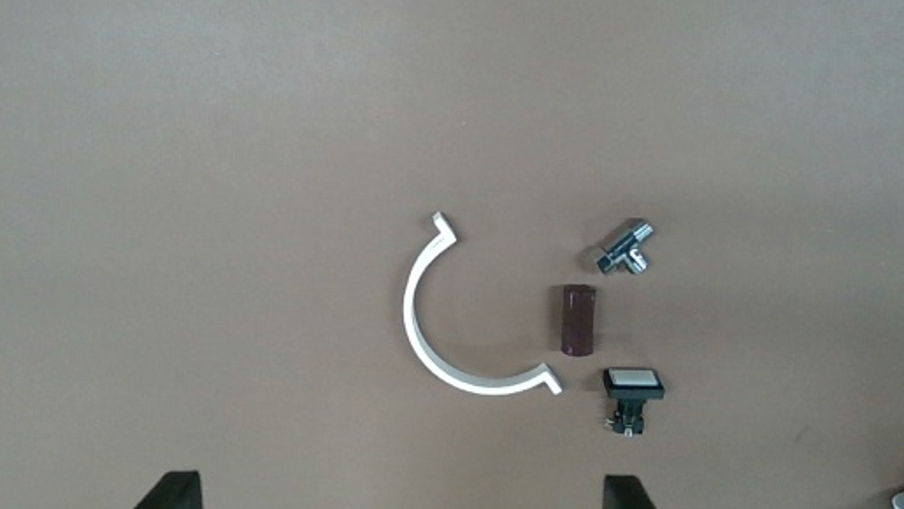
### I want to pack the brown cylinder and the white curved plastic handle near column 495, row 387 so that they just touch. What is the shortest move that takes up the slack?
0.020 m

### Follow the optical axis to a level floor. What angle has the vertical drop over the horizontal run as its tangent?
77°

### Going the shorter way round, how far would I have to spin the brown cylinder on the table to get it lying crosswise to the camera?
89°

